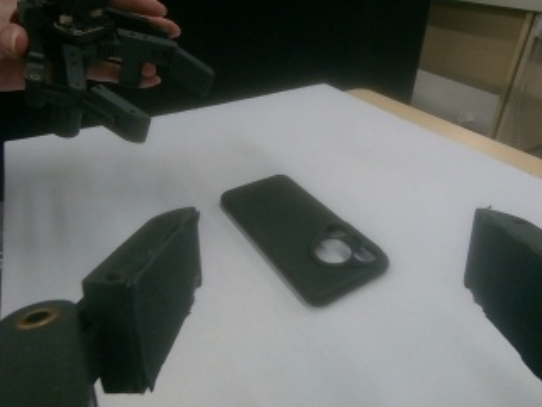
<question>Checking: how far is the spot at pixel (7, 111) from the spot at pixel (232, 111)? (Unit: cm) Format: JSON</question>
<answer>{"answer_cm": 67.7}</answer>
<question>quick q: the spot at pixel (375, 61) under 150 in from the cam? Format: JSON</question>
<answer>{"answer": true}</answer>
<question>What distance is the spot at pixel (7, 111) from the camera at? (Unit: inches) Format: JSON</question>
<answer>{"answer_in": 36.7}</answer>
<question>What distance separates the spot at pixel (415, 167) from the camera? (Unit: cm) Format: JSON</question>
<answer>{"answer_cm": 41.6}</answer>
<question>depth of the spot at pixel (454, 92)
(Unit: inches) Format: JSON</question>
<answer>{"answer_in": 89.8}</answer>
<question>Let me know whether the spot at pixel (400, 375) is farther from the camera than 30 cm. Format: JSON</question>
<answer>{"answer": false}</answer>
